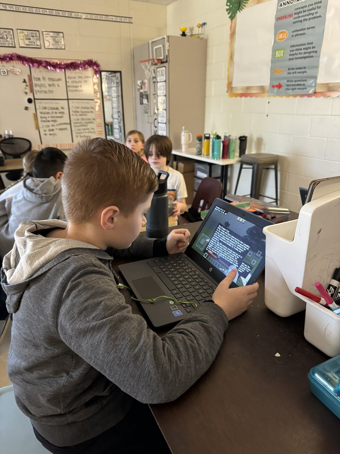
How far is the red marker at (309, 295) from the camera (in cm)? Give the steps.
Opposite edges: (295, 288), (321, 300)
Physical span across the line of sight ≈ 6.0 cm
Span in the image = √((321 - 295)² + (300 - 288)²) = 29 px
Focal length ≈ 310 px
Depth = focal length · physical span / span in the image = 310 · 6.0 / 29 = 64.1 cm
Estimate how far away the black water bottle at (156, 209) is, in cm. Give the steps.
Opposite edges: (159, 171), (159, 239)
Physical span across the line of sight ≈ 25.4 cm
Span in the image = 239 - 171 = 68 px
Depth = focal length · physical span / span in the image = 310 · 25.4 / 68 = 115.8 cm
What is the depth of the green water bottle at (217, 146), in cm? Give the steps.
Opposite edges: (216, 133), (215, 159)
Physical span across the line of sight ≈ 28.0 cm
Span in the image = √((216 - 215)² + (159 - 133)²) = 26 px
Depth = focal length · physical span / span in the image = 310 · 28.0 / 26 = 333.8 cm
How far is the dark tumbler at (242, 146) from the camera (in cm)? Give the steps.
Opposite edges: (242, 135), (240, 157)
Physical span across the line of sight ≈ 23.4 cm
Span in the image = √((242 - 240)² + (157 - 135)²) = 22 px
Depth = focal length · physical span / span in the image = 310 · 23.4 / 22 = 329.7 cm
